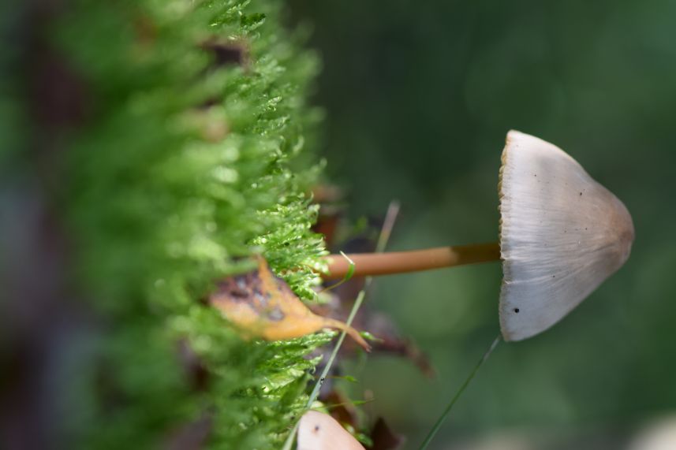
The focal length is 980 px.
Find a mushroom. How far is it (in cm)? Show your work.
Pixel: (533, 239)
Edge pixels: (330, 277), (628, 213)
Span in the image = sqrt((628 - 330)^2 + (277 - 213)^2) = 305 px
Real span: about 4.7 cm
Depth = focal length * real span / span in the image = 980 * 4.7 / 305 = 15.1 cm
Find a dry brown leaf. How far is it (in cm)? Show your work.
Pixel: (270, 307)
Edge pixels: (218, 288), (370, 347)
Span in the image = sqrt((370 - 218)^2 + (347 - 288)^2) = 163 px
Real span: about 2.0 cm
Depth = focal length * real span / span in the image = 980 * 2.0 / 163 = 12.0 cm
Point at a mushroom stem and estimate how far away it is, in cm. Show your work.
Pixel: (411, 259)
Edge pixels: (329, 267), (499, 251)
Span in the image = sqrt((499 - 329)^2 + (267 - 251)^2) = 171 px
Real span: about 2.7 cm
Depth = focal length * real span / span in the image = 980 * 2.7 / 171 = 15.5 cm
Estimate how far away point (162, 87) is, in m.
0.108
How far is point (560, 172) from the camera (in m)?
0.153
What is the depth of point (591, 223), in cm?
15.4
